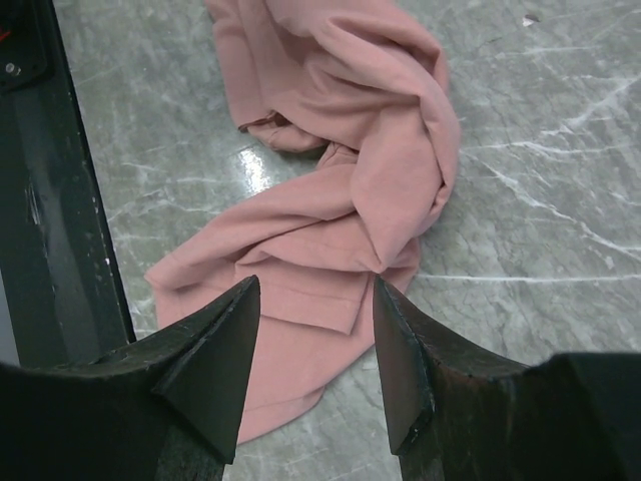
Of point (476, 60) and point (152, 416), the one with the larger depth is point (476, 60).
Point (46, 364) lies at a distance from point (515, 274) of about 0.422 m.
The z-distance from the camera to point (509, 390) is 0.042 m.
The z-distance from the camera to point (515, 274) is 0.297 m.
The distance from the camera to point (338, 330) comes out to 0.306 m.
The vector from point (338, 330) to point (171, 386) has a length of 0.245 m.
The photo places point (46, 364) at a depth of 0.366 m.
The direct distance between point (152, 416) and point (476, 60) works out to 0.349 m.
